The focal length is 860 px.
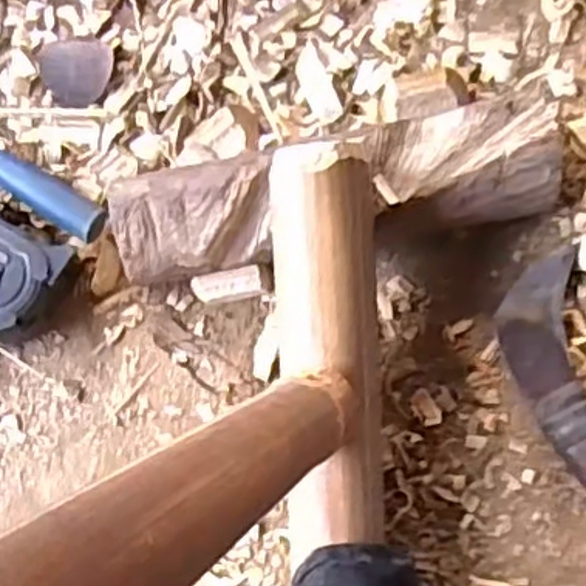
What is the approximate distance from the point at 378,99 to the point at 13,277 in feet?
0.87

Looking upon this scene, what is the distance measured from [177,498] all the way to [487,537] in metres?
0.35

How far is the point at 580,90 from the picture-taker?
2.014ft

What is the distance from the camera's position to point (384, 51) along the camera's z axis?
1.997 feet

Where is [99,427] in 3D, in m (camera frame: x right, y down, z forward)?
(-0.132, 0.092, 0.574)

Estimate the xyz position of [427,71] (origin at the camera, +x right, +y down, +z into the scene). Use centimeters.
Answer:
(8.2, -13.8, 59.7)

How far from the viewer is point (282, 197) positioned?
521mm

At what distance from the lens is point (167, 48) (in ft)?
2.01

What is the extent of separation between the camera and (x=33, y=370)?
57.5cm

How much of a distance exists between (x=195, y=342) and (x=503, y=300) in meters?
0.20

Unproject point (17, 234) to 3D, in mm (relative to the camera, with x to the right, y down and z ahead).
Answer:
(-184, -40, 566)

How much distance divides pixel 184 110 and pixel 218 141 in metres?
0.03

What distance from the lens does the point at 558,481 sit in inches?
22.28

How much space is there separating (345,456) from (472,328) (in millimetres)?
133

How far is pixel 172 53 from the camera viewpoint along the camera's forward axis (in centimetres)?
61.2

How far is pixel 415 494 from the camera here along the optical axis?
1.860 ft

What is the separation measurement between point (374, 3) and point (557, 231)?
193 mm

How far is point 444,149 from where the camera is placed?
557 mm
